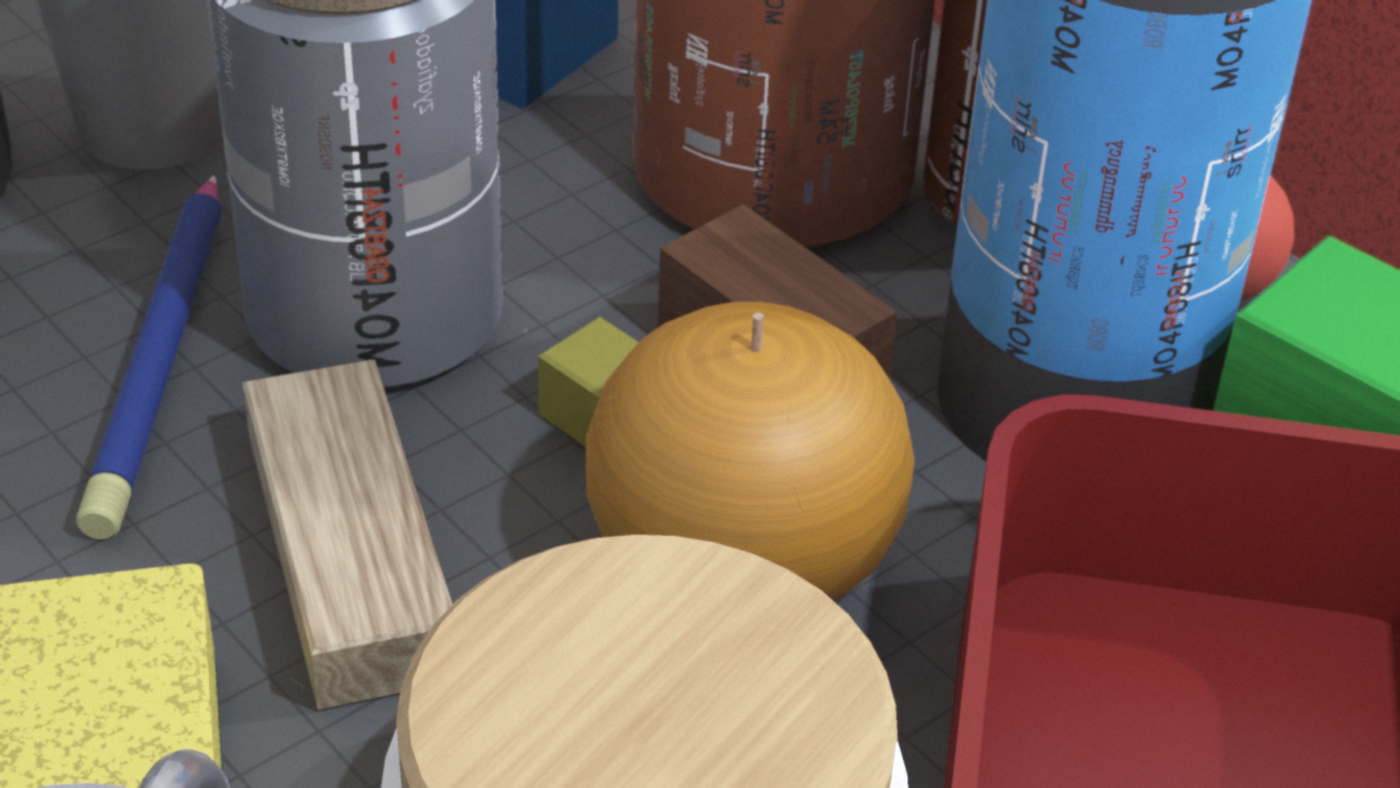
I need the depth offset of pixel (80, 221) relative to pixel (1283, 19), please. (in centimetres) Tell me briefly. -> My estimate is 16.0 centimetres.
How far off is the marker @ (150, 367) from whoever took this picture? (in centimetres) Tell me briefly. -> 65.0 centimetres.
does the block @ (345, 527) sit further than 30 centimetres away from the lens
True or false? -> true
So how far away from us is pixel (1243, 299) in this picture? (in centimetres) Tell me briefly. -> Its depth is about 68.9 centimetres.
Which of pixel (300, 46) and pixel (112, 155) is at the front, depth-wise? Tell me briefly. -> Pixel (300, 46) is nearer.
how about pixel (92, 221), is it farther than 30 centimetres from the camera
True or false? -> true
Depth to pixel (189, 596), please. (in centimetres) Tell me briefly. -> 55.4 centimetres.
